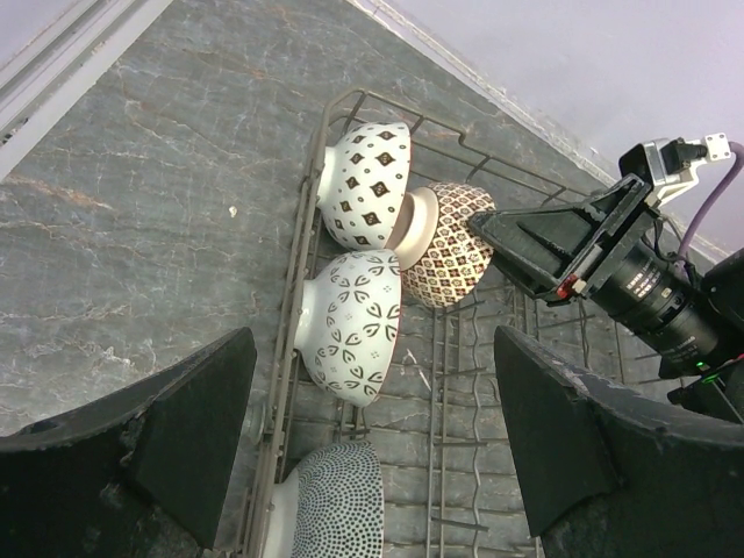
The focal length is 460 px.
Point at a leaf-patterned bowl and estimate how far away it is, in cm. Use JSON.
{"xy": [350, 327], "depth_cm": 28.2}
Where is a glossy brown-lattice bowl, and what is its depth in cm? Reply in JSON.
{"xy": [448, 244], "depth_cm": 35.0}
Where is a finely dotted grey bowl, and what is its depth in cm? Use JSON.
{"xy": [338, 506], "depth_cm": 24.6}
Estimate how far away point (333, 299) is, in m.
0.29
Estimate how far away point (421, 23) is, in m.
0.56
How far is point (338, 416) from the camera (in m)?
0.38
